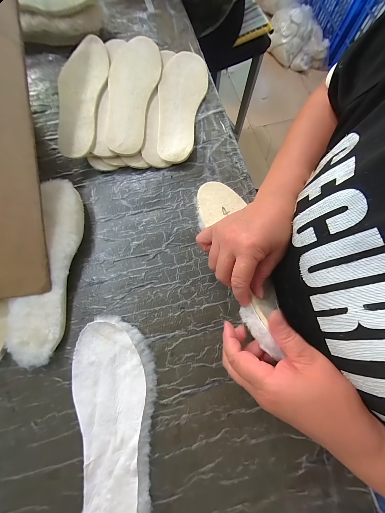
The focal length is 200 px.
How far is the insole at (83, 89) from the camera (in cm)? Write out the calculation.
Endpoints: (93, 35), (67, 157)
True size: about 22.0 cm
Apparent size = sqrt((93 - 67)^2 + (157 - 35)^2) = 125 px
Depth = focal length * true size / apparent size = 200 * 22.0 / 125 = 35.2 cm
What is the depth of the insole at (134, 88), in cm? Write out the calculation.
Endpoints: (145, 36), (114, 153)
True size: about 21.3 cm
Apparent size = sqrt((145 - 114)^2 + (153 - 36)^2) = 121 px
Depth = focal length * true size / apparent size = 200 * 21.3 / 121 = 35.2 cm
